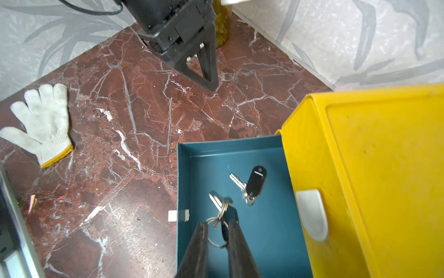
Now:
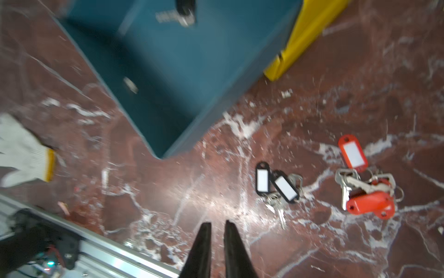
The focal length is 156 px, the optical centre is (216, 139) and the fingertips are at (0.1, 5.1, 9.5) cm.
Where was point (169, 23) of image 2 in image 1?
[235, 186]
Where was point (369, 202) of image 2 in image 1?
out of view
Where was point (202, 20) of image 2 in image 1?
[256, 207]
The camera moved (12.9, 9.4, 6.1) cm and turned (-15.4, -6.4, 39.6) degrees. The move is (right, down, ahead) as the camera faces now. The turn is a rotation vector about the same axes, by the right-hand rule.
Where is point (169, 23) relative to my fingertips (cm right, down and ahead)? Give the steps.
Same point in image 1: (235, 186)
Lens distortion: small, but non-square pixels can throw off triangulation
Estimated depth ≈ 19.0 cm
Right of the camera ≈ -5.8 cm
Down from the camera ≈ -13.2 cm
Offset = (right, down, depth) - fingertips = (-5.8, -13.2, 19.0) - (0.1, 5.1, 9.5) = (-5.9, -18.3, 9.5) cm
If I closed now, would that point be between the fingertips? no
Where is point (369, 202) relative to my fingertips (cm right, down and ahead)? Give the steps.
Same point in image 1: out of view, so can't triangulate
Estimated depth ≈ 20.3 cm
Right of the camera ≈ 19.9 cm
Down from the camera ≈ 7.6 cm
Offset = (right, down, depth) - fingertips = (19.9, 7.6, 20.3) - (0.1, 5.1, 9.5) = (19.8, 2.5, 10.8) cm
If I closed now, would that point be between the fingertips? no
